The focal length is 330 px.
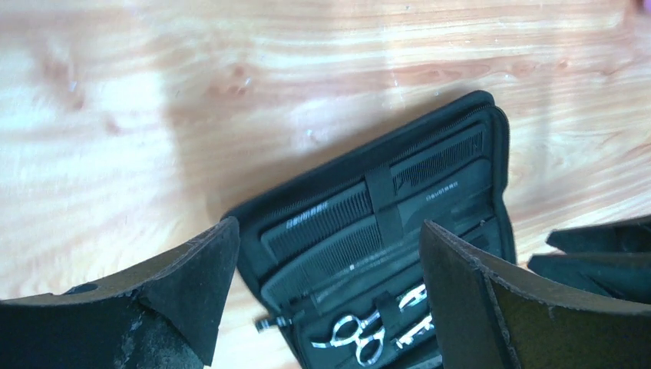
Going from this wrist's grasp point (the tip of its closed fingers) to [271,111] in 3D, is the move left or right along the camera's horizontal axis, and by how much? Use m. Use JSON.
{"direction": "left", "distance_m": 0.037}

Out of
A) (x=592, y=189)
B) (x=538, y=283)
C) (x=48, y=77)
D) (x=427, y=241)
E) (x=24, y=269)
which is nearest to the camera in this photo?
(x=538, y=283)

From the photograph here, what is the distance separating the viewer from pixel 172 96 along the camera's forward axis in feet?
0.63

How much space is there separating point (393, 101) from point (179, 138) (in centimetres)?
14.7

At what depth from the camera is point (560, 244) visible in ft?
0.91

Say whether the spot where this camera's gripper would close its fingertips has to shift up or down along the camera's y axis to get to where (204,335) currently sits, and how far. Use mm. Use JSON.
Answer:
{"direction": "down", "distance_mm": 31}

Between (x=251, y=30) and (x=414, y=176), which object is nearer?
(x=251, y=30)

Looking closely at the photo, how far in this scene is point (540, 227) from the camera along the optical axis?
336 millimetres

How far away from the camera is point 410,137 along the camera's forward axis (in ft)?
0.77

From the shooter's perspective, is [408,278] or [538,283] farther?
[408,278]

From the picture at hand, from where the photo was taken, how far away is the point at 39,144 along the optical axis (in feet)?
0.58

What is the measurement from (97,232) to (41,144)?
5.7 centimetres

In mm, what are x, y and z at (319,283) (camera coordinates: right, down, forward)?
(-9, 72, 249)

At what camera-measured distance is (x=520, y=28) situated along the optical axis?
0.854 feet

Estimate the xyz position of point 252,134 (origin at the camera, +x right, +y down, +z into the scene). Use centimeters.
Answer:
(-5.1, -3.4, 21.4)

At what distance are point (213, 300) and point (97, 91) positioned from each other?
0.14 metres

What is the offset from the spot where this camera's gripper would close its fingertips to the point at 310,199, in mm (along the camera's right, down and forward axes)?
(-13, -10, 72)

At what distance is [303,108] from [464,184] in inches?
5.69

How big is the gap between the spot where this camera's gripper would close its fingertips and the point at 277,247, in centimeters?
8.3

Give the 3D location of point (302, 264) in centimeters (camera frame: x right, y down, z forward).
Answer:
(-2.0, 5.4, 23.5)

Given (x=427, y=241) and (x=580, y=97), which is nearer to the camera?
(x=427, y=241)

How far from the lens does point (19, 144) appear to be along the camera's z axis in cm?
17.4

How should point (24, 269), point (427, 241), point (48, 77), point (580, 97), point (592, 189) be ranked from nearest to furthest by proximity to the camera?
point (427, 241) → point (48, 77) → point (24, 269) → point (580, 97) → point (592, 189)

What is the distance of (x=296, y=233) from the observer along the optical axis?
0.22 m

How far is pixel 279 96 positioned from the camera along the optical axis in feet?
0.70

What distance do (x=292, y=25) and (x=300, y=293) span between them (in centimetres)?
18.2

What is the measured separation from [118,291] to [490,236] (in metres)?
0.30
